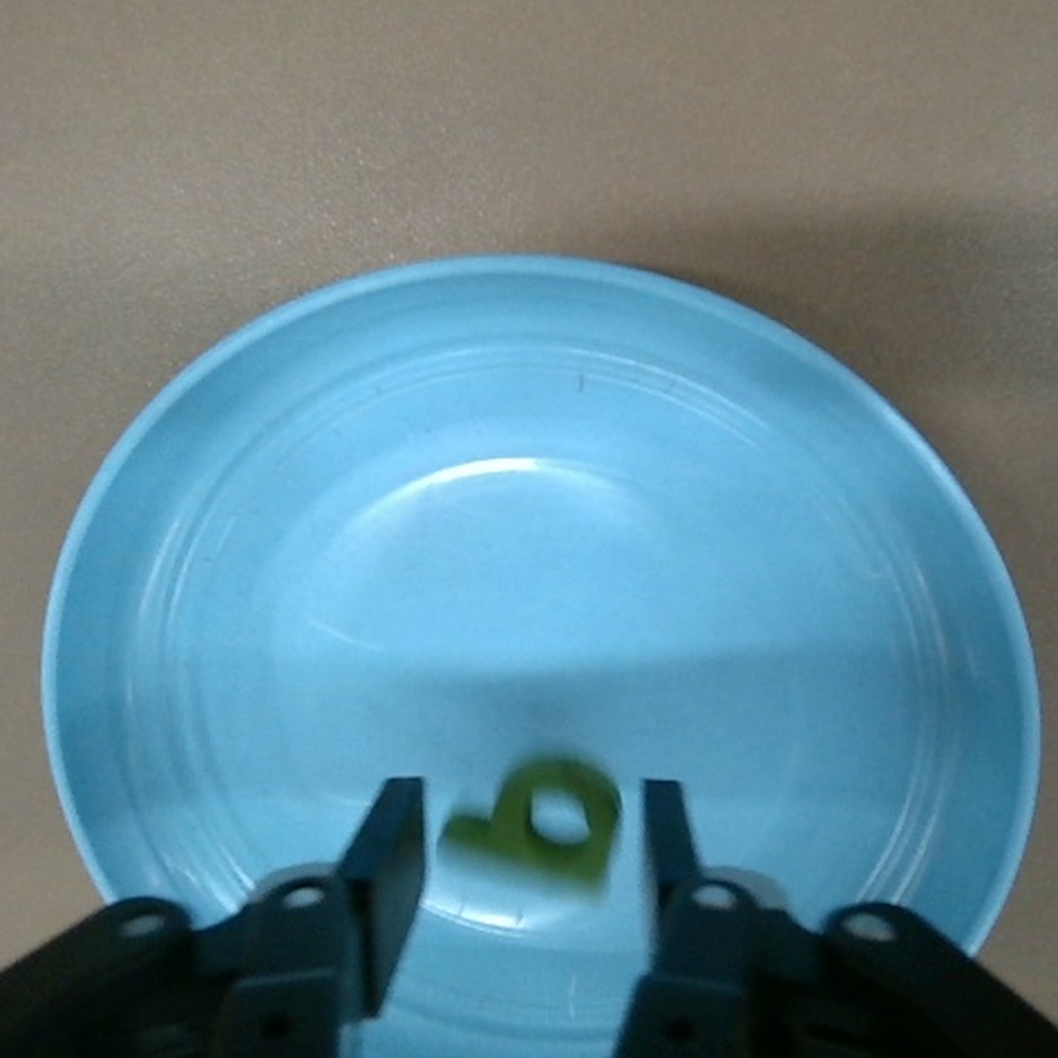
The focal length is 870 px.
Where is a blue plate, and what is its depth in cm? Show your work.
Pixel: (475, 515)
Opposite edges: (58, 786), (978, 523)
Span in pixels = sqrt((978 - 58)**2 + (786 - 523)**2) = 957 px
Actual span ~ 19.0 cm
Distance = focal length * actual span / span in pixels = 870 * 19.0 / 957 = 17.3 cm
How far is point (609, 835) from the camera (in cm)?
19.0
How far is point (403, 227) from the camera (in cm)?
17.2
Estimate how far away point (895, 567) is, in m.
0.168
